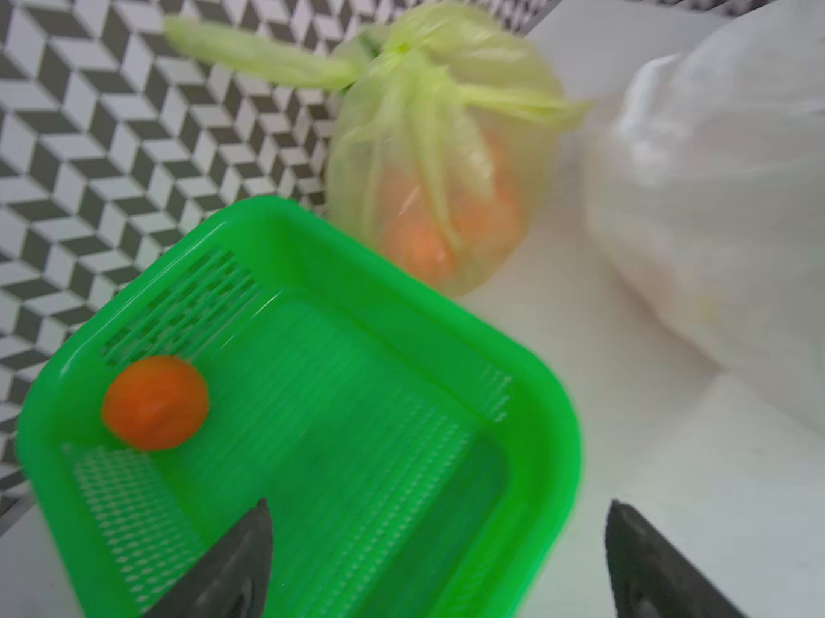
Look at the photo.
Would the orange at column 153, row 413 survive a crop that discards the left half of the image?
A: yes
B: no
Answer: B: no
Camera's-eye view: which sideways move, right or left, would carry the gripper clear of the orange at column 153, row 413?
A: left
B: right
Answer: B: right
